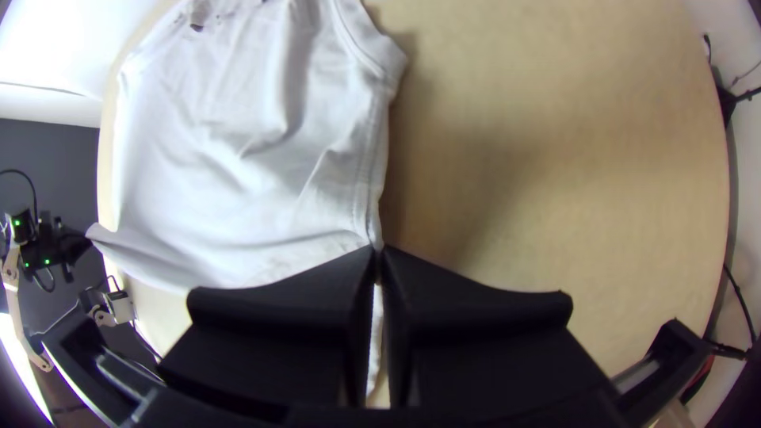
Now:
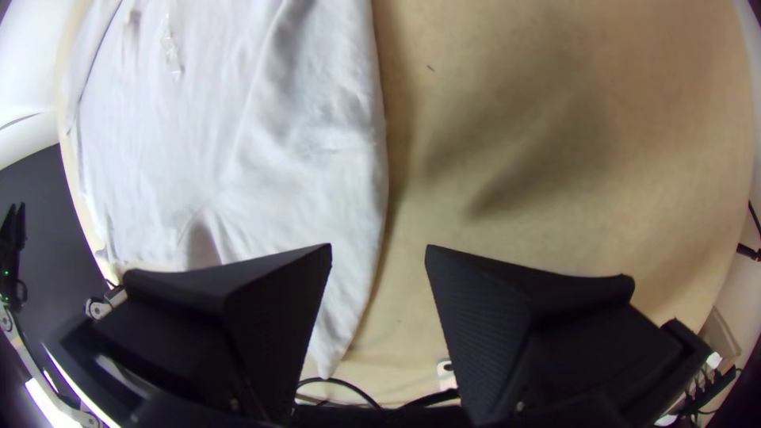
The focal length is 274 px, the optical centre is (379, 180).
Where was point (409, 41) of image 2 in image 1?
[405, 242]
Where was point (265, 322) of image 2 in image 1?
on the gripper
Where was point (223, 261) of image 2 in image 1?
hidden
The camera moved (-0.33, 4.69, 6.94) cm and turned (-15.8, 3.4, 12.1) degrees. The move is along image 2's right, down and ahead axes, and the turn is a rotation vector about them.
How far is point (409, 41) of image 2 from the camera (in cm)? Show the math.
Same point in image 1: (405, 242)
Lens distortion: too large to triangulate
Depth by eye ≈ 10.3 cm
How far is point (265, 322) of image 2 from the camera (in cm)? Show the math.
Same point in image 1: it moves with the camera, so can't triangulate
Depth by eye ≈ 5.5 cm
